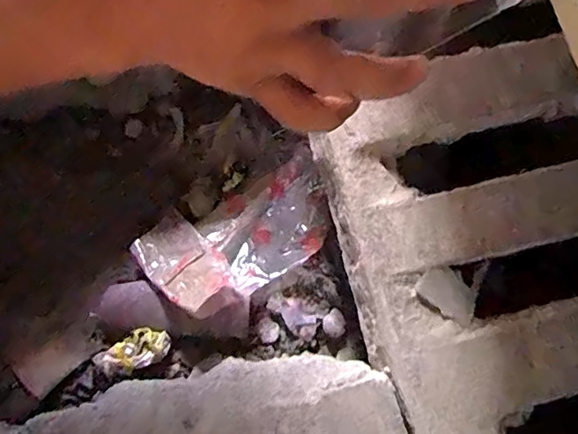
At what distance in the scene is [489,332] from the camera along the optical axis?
1.452ft

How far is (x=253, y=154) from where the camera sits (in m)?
0.633

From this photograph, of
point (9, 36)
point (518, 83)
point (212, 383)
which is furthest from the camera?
point (518, 83)

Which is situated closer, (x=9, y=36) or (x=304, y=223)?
(x=9, y=36)

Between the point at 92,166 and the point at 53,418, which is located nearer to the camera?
the point at 53,418

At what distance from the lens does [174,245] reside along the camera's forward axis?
1.908 feet

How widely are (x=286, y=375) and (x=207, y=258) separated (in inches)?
6.85

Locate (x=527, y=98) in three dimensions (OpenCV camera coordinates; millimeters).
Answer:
(216, -108, 504)

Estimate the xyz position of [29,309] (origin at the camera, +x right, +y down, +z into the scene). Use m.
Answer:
(-0.294, 0.104, 0.557)

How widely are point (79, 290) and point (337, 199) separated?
319mm

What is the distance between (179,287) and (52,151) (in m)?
0.239

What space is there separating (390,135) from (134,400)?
323 millimetres

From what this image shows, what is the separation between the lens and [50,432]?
40.6cm

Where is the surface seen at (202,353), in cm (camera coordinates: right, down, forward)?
(-9.5, 14.9, 55.7)

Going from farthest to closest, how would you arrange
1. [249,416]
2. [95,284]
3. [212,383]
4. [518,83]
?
[95,284] → [518,83] → [212,383] → [249,416]

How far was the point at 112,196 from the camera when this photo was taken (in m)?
0.612

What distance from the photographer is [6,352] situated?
0.523 metres

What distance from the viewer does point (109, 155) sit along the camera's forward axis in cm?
61.7

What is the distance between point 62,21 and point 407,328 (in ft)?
1.088

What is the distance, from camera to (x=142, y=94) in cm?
62.9

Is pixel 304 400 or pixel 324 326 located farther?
pixel 324 326

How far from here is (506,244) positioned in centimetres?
45.8
